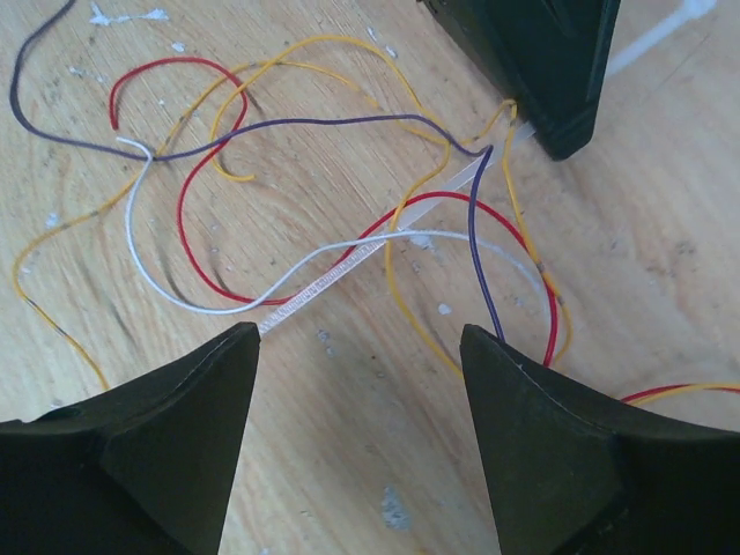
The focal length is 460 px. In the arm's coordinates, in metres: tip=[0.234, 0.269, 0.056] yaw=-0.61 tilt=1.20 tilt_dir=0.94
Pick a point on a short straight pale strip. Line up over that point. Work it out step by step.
Short straight pale strip: pixel (456, 184)
Where the gripper would land: (354, 358)
Gap right in the picture ≈ 0.049 m
Gap up in the picture ≈ 0.085 m
Picture right, in the arm's axes = (cos(yaw), sin(yaw)) = (cos(-0.61), sin(-0.61)) = (0.820, -0.573)
Picture up, in the arm's axes = (-sin(yaw), cos(yaw)) = (0.573, 0.820)
Move = gap right × picture right + gap up × picture up = 0.049 × (0.820, -0.573) + 0.085 × (0.573, 0.820) = (0.089, 0.042) m
Target = tip + move = (0.234, 0.269) + (0.089, 0.042) = (0.323, 0.311) m
Distance to move = √(0.089² + 0.042²) = 0.098 m
Lined up before moving (within 0.02 m)? 0.098 ≥ 0.02, so no
